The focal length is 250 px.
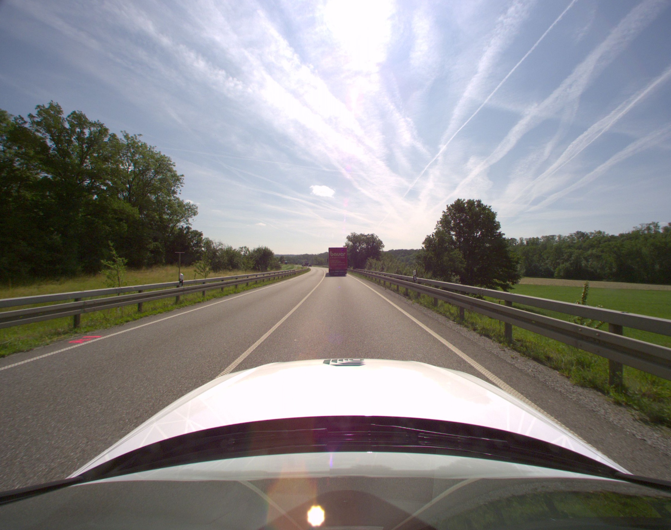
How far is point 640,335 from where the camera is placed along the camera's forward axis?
32193 millimetres

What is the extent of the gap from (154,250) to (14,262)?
20882mm

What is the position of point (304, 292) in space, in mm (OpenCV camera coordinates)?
(-1987, 1557, 13776)

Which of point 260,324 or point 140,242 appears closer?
point 260,324

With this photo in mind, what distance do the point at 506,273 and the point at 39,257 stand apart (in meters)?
71.7

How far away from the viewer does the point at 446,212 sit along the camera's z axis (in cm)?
5548

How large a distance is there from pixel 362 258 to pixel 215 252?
3214cm

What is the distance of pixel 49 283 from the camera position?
26116 mm

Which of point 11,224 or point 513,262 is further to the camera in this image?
point 513,262

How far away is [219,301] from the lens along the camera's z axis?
10781 mm

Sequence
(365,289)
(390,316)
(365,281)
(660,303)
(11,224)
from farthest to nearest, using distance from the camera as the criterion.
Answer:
(660,303) → (11,224) → (365,281) → (365,289) → (390,316)

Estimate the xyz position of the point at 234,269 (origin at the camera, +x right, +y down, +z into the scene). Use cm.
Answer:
(-2603, 138, 6158)

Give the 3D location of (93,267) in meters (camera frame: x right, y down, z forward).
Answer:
(-32.10, 0.54, 32.65)

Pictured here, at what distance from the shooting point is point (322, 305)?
30.6ft

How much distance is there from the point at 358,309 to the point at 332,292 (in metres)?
5.08

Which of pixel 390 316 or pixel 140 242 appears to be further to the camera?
pixel 140 242

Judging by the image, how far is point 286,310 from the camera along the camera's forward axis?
27.3ft

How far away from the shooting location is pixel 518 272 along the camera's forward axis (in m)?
49.6

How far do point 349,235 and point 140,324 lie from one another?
180ft

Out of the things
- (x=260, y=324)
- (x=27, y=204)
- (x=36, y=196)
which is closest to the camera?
(x=260, y=324)

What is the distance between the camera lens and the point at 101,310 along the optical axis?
288 inches

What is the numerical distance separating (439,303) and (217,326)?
7547 mm

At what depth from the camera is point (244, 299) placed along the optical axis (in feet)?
36.4
